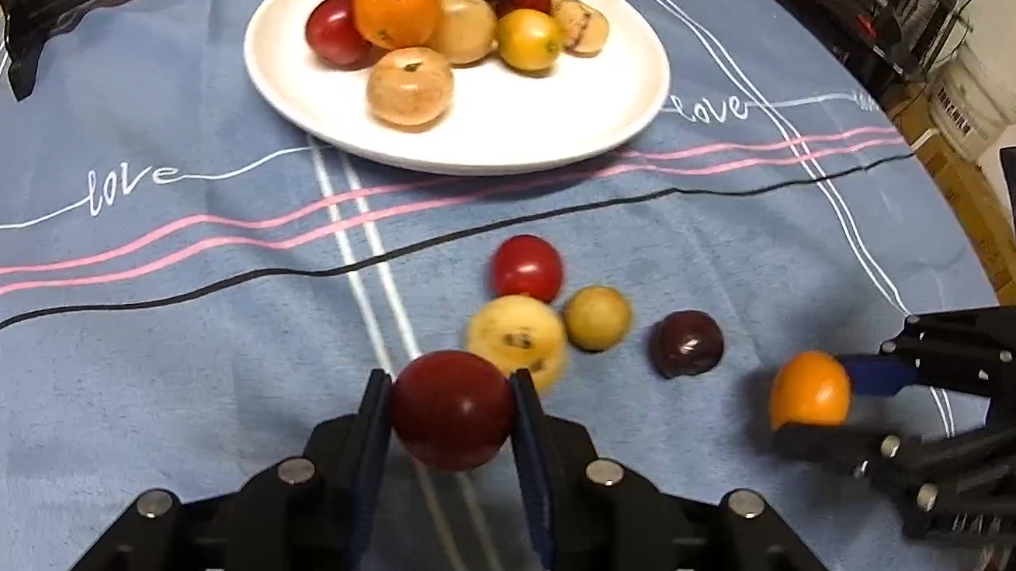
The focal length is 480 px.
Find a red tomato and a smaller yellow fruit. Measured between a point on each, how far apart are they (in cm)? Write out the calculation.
Red tomato: pixel (527, 267), depth ~ 18.3 cm
Smaller yellow fruit: pixel (596, 312), depth ~ 18.0 cm
Offset across the image ~ 3.3 cm
Depth offset = 18.3 - 18.0 = 0.3 cm
Straight-line distance = sqrt(offset across the image**2 + depth offset**2) = sqrt(3.3**2 + 0.3**2) = 3.3 cm
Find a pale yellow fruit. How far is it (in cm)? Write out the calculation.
Position in the image: (514, 333)
Opposite edges: (475, 314), (566, 360)
Span in pixels = sqrt((566 - 475)**2 + (360 - 314)**2) = 102 px
True span ~ 3.7 cm
Depth = focal length * true span / span in pixels = 480 * 3.7 / 102 = 17.4 cm
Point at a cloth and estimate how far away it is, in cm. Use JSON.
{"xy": [143, 175], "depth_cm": 20.9}
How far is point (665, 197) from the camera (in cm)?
22.9
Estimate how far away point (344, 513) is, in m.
0.071
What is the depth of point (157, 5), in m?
0.309
